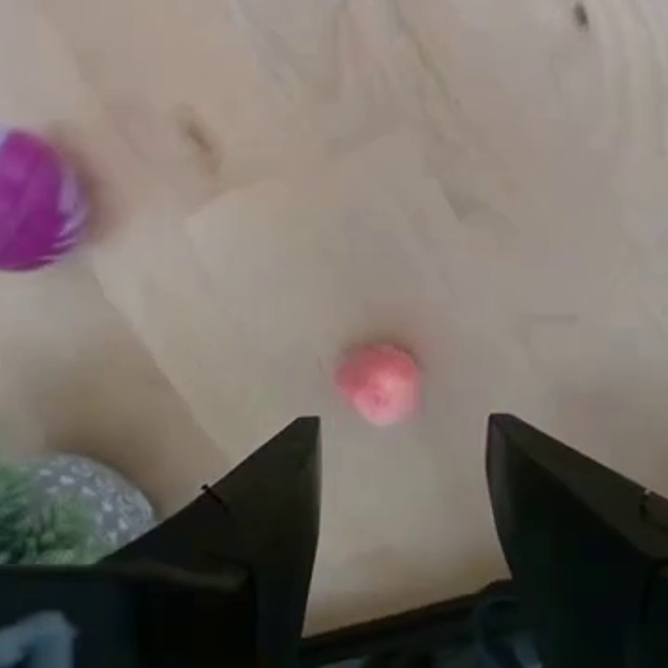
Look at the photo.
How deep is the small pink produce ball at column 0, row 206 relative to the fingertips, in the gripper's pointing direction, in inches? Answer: 4.0 in
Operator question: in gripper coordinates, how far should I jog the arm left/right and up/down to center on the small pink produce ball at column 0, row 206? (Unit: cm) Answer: left by 12.3 cm, then up by 2.7 cm
